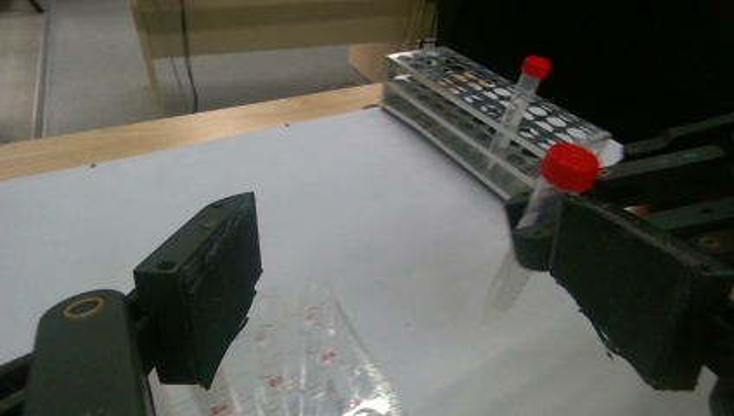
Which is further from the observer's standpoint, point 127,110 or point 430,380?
point 127,110

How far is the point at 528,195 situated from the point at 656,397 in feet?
0.609

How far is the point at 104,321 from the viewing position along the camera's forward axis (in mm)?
59

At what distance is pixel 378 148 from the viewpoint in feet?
1.428

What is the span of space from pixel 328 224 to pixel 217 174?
127mm

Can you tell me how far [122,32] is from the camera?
2.407m

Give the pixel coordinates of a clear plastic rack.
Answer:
[459, 130]

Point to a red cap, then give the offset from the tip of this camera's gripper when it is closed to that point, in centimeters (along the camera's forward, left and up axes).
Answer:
(568, 170), offset (3.4, -6.9, 1.6)

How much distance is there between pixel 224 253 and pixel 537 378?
0.805 feet

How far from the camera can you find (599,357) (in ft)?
0.869

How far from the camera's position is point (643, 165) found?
0.565 feet

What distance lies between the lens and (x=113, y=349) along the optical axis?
5.3cm

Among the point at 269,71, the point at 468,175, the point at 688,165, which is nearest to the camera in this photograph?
the point at 688,165

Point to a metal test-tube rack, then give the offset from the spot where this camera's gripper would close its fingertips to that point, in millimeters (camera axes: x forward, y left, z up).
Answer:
(459, 82), offset (312, -95, 144)

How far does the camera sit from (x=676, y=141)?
17.4 centimetres

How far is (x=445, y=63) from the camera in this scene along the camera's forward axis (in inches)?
18.38

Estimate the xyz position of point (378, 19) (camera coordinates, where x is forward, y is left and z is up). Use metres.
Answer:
(1.661, -0.051, 0.833)

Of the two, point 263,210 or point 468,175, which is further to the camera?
point 468,175

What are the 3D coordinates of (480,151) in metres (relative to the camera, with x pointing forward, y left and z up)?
(0.413, -0.125, 0.062)

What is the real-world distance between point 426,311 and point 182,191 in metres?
0.241
